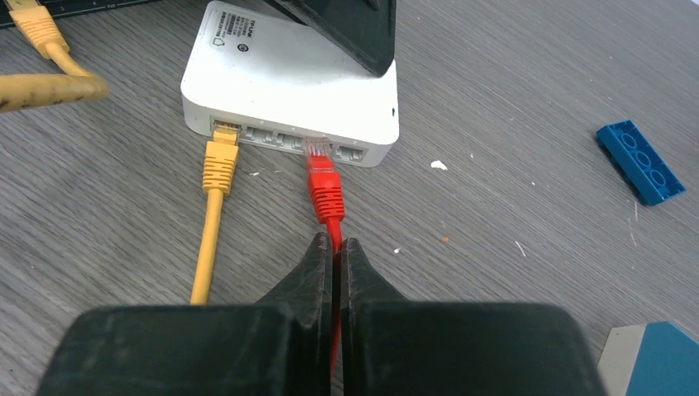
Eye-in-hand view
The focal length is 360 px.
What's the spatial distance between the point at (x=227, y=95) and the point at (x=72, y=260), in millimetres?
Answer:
They're about 88 mm apart.
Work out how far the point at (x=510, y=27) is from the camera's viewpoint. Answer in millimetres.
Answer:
The point at (x=510, y=27) sits about 303 mm away.
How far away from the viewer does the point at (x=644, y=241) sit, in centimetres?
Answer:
Depth: 23 cm.
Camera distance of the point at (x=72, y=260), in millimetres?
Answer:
Around 132 mm.
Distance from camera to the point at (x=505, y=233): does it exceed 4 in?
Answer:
yes
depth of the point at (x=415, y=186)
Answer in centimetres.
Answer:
Roughly 20 cm.
